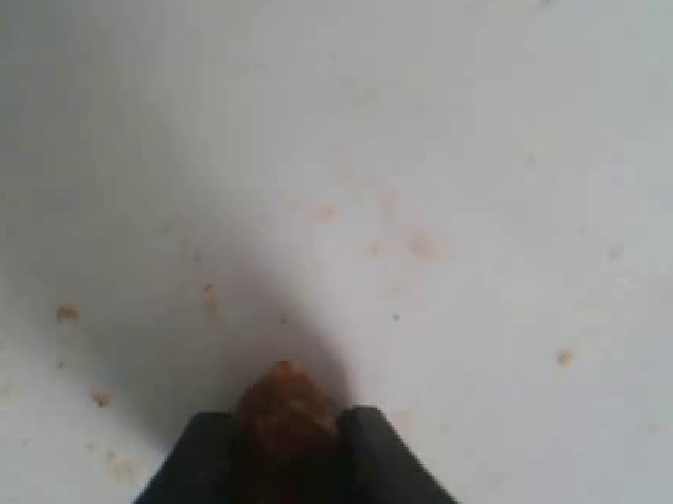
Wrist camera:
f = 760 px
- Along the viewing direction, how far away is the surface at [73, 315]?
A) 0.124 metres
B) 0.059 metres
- A) 0.124 metres
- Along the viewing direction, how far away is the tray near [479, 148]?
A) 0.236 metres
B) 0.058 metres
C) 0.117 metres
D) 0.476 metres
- C) 0.117 metres
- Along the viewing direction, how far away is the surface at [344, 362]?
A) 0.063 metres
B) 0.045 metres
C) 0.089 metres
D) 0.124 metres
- D) 0.124 metres
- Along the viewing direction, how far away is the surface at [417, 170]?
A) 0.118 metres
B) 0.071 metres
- A) 0.118 metres
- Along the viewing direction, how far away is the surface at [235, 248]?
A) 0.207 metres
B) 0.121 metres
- B) 0.121 metres
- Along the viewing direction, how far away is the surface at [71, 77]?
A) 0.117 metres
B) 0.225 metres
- A) 0.117 metres
